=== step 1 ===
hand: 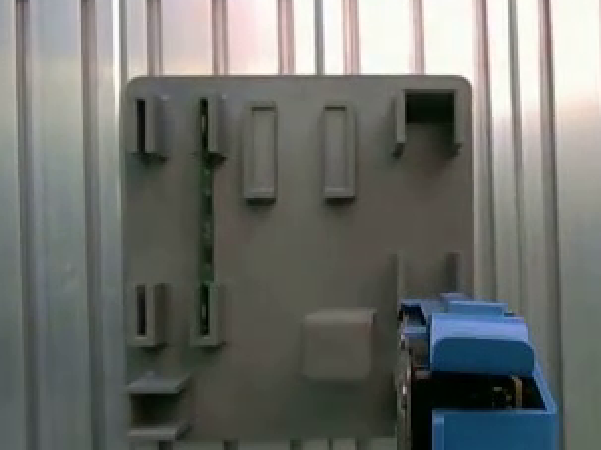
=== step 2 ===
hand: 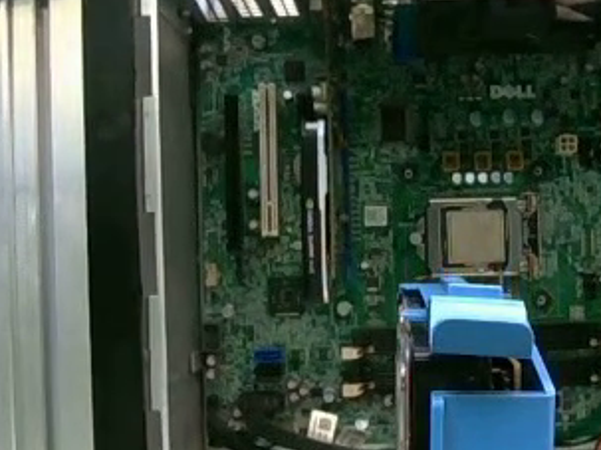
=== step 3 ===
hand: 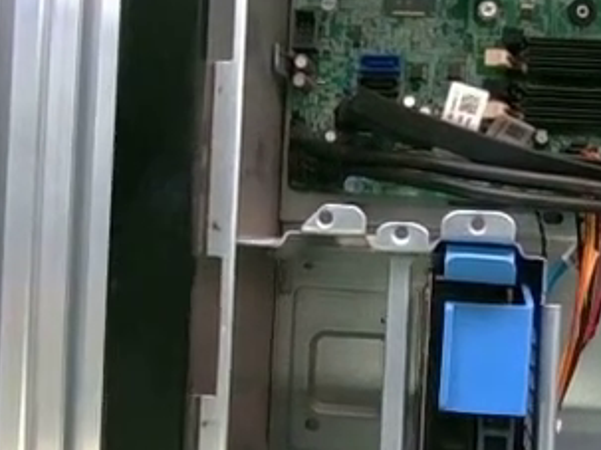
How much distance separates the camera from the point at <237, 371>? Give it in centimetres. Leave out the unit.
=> 28.0
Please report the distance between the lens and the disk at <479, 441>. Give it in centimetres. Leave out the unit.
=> 18.3
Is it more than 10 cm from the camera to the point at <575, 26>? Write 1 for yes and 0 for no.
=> 1
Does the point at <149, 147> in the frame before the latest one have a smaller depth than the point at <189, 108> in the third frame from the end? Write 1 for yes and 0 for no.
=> 1
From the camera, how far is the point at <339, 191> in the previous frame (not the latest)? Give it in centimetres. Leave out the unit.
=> 41.8
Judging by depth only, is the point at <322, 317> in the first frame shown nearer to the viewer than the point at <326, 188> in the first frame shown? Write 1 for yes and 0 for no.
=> 1
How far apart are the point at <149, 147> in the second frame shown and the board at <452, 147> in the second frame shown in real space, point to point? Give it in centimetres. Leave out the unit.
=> 19.8
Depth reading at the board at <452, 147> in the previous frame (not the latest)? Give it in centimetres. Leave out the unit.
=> 44.5
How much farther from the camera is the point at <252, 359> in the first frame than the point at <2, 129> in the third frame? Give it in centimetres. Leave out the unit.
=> 9.3
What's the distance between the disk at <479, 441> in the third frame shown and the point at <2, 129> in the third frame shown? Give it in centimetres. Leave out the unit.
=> 27.7
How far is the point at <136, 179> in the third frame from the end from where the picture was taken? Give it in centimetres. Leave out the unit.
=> 48.2
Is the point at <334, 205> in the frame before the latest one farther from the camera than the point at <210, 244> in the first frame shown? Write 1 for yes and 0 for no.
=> 0
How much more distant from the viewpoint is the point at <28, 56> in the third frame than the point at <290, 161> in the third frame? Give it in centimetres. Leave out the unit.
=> 5.0
